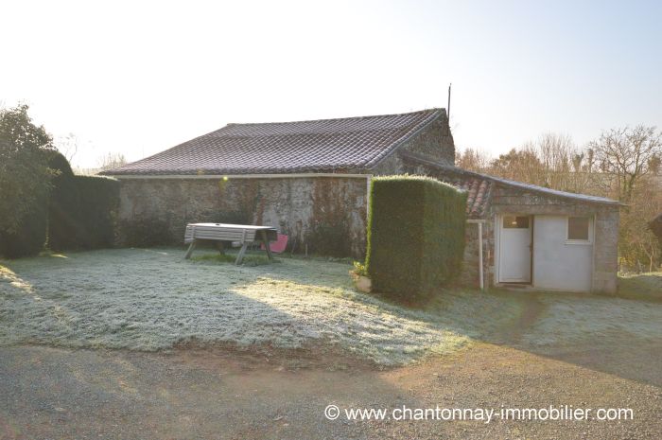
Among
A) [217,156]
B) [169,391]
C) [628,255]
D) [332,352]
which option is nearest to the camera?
[169,391]

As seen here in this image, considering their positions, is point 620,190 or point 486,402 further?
point 620,190

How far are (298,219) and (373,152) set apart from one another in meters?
3.13

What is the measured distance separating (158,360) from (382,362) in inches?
103

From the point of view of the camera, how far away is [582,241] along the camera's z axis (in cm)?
1372

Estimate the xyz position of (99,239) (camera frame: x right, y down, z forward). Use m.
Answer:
(-7.82, 0.67, 16.06)

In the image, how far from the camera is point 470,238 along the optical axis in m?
13.3

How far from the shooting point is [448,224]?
10.9 metres

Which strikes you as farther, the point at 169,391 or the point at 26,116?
the point at 26,116

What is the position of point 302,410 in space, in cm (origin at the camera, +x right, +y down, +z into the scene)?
(-26, 173, 433)

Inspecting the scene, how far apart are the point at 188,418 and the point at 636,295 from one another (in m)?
13.5

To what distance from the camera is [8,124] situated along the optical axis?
10.9m

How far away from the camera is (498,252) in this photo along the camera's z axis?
14398 millimetres

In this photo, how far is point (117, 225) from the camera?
17219 millimetres

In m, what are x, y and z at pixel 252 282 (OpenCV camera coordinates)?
(-1.51, 1.21, 9.20)

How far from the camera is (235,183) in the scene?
15953 mm

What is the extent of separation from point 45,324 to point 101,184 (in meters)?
11.1

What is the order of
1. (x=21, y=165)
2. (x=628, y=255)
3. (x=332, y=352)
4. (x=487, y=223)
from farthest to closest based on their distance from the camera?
(x=628, y=255) → (x=487, y=223) → (x=21, y=165) → (x=332, y=352)

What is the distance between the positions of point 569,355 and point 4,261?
12669 millimetres

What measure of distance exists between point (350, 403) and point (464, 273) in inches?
373

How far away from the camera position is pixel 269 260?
40.3 ft

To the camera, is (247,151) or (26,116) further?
(247,151)

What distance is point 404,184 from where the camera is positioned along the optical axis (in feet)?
30.2
